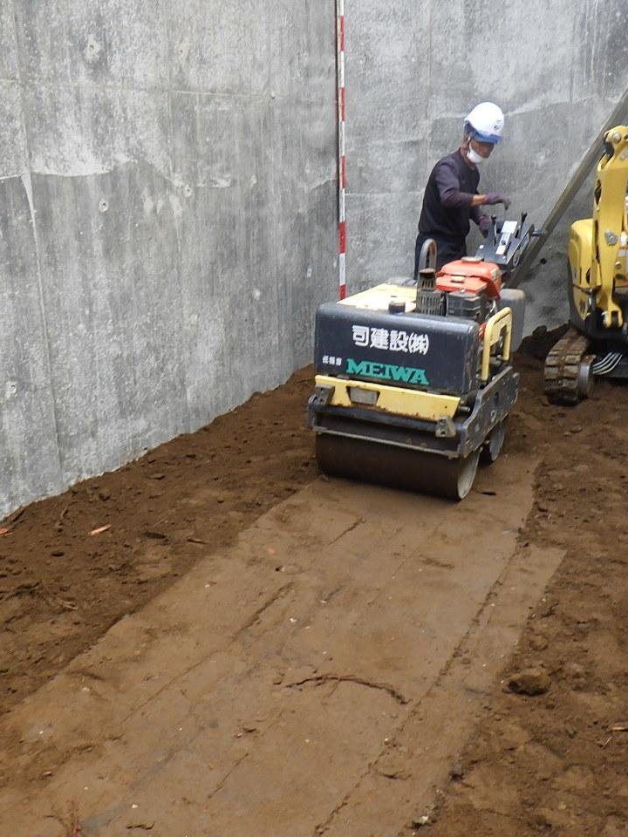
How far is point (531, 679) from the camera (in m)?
3.652
